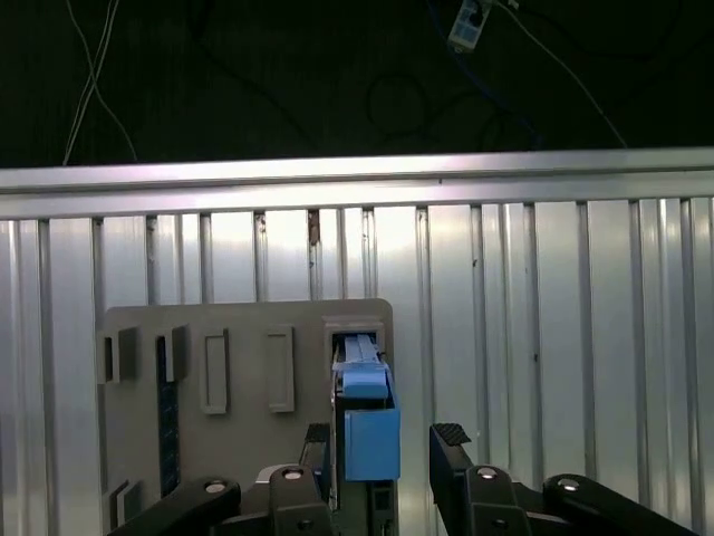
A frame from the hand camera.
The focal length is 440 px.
The depth at point <331, 132> is 115.5 cm.
The range from the camera to point <309, 391> is 31.4 cm.
The distance separating point <258, 46> and point <690, 89> is roughly 115.5 cm.
The real-world distance between point <633, 403> and point <114, 142> is approximately 125.9 cm.
The vector from point <309, 391> to point <331, 132> has a length of 95.4 cm.
The camera sees point <114, 142> at a depth of 115.5 cm.
By my estimate, point <79, 137> is 115.6 cm from the camera.
